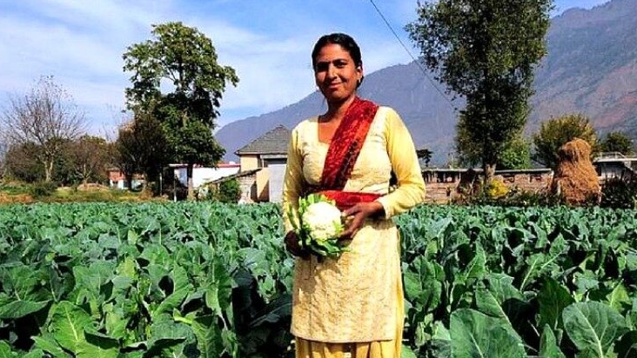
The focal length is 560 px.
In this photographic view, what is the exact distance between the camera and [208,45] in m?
53.9

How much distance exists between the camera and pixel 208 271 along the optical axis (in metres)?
3.99

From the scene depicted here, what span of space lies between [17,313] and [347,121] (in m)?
1.61

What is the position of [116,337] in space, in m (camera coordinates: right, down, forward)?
(-0.84, 0.66, 2.30)

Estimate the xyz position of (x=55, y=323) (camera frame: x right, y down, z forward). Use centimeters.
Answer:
(-100, 55, 211)

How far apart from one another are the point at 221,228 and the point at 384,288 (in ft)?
18.9

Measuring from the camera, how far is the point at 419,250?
18.3 ft

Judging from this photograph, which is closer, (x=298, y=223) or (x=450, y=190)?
(x=298, y=223)

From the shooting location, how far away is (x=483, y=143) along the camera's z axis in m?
36.9

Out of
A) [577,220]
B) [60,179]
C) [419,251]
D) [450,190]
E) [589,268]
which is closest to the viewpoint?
[589,268]

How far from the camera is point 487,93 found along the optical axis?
3600cm

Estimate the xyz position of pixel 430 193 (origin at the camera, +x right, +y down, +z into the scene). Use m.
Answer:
(7.64, 1.01, 38.12)

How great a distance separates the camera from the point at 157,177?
56.5 m

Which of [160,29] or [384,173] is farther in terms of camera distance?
[160,29]

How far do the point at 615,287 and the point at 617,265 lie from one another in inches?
75.1

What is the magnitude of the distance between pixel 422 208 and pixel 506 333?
12452mm

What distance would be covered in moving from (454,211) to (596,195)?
1327 centimetres

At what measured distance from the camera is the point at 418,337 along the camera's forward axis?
359cm

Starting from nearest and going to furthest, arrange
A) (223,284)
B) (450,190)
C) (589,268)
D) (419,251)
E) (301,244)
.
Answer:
(301,244)
(223,284)
(589,268)
(419,251)
(450,190)

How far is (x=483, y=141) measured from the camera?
36.8 meters

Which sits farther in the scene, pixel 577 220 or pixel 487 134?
pixel 487 134

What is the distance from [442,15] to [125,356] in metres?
36.8

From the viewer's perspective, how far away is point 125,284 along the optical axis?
3201 millimetres
